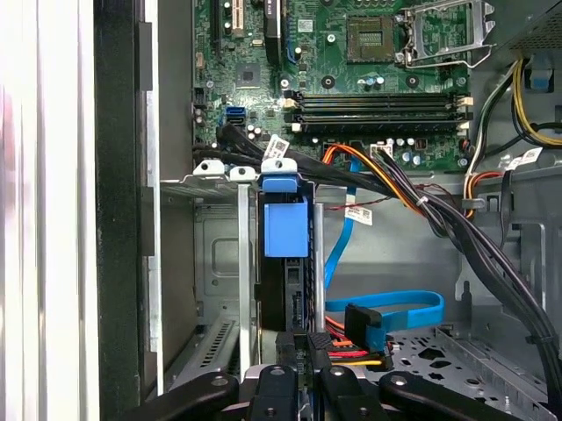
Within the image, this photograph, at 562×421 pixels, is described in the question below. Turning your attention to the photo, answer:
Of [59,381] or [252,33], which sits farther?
[59,381]

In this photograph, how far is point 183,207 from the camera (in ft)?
0.939

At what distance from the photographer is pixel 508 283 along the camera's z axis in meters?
0.205

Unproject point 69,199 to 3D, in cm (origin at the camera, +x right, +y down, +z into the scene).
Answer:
(-20.2, -1.5, 33.2)

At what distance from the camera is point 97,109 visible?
15.5cm

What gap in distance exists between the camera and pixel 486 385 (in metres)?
0.224

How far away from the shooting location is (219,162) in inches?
6.68

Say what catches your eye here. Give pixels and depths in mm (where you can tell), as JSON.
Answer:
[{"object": "blue-framed silver hard disk", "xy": [285, 263], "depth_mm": 175}, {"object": "grey metal drive cage", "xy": [211, 185]}]

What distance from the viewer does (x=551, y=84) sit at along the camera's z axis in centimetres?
31.8

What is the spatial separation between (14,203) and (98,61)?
25.7 centimetres

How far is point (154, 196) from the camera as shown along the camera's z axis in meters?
0.161

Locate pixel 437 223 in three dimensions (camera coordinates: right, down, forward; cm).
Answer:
(11.4, 0.6, 25.0)

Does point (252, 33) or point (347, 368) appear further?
point (252, 33)

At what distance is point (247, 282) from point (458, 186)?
0.770 feet

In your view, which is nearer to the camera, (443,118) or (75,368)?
(443,118)

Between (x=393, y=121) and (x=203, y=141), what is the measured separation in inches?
6.50

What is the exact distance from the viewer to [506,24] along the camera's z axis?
0.267m

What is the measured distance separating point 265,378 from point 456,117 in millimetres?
280
